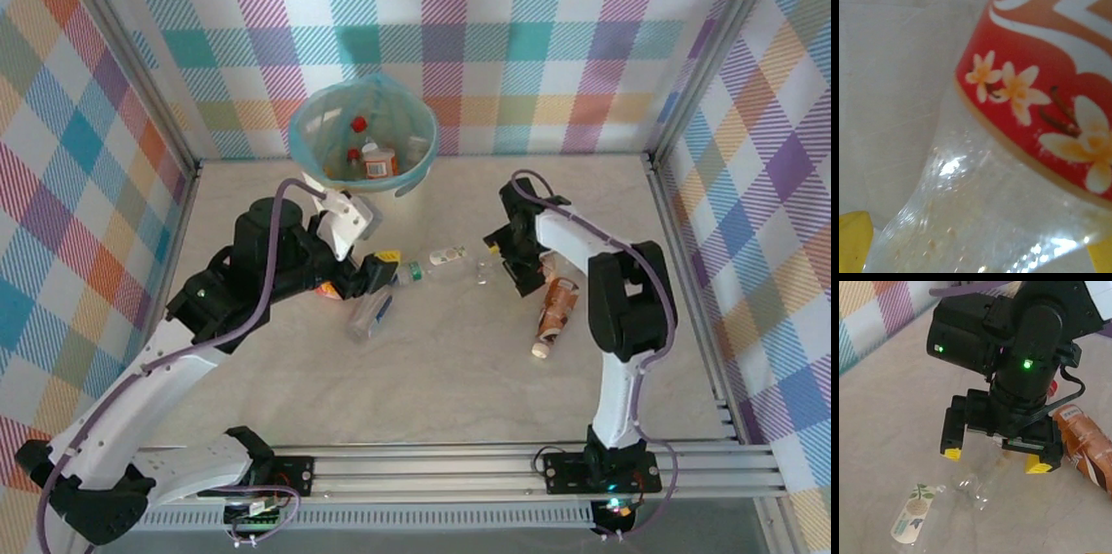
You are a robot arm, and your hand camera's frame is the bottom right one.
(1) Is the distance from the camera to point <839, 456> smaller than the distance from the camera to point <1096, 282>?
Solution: No.
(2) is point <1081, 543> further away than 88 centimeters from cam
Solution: No.
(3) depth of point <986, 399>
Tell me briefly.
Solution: The distance between the lens and point <986, 399> is 44.5 centimeters.
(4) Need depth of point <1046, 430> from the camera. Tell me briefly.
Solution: The z-distance from the camera to point <1046, 430> is 43.5 centimeters.
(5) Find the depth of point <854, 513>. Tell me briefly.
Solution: Point <854, 513> sits 49.9 centimeters from the camera.
